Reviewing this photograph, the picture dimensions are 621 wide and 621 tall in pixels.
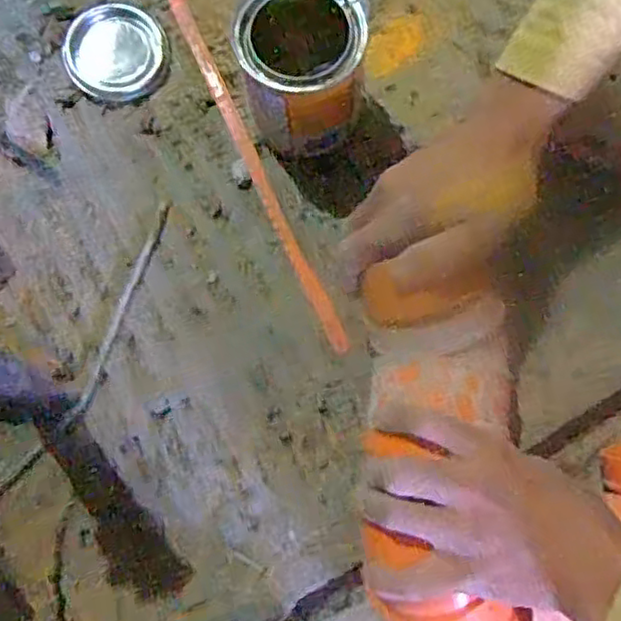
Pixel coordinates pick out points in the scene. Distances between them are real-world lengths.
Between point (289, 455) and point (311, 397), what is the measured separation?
0.044m

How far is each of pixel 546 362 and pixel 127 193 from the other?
0.335 metres

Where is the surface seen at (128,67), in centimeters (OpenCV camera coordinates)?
(-14.1, -18.8, 50.2)

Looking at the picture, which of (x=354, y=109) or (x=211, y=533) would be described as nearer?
(x=211, y=533)

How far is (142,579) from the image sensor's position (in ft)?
1.475

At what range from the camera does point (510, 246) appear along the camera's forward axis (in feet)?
1.590

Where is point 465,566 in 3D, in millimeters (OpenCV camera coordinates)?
(83, 137, 354)

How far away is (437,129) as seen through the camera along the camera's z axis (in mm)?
496

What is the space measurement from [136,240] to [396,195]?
19.7cm

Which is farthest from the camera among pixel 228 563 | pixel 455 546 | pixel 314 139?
pixel 314 139

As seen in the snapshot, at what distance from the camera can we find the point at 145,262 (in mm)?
483

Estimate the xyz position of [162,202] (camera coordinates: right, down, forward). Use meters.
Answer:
(-0.111, -0.081, 0.491)

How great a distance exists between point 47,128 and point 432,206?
0.296 metres

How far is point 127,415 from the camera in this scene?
0.469 metres

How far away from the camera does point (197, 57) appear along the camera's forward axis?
0.507 m

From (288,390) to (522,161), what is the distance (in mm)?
241

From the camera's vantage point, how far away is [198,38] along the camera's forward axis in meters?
0.509

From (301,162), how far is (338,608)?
1.083ft

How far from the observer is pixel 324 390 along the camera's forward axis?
0.472 meters

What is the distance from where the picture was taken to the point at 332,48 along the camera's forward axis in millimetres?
415

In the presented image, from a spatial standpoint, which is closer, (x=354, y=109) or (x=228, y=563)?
(x=228, y=563)

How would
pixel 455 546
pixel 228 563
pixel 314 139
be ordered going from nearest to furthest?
pixel 455 546 < pixel 228 563 < pixel 314 139
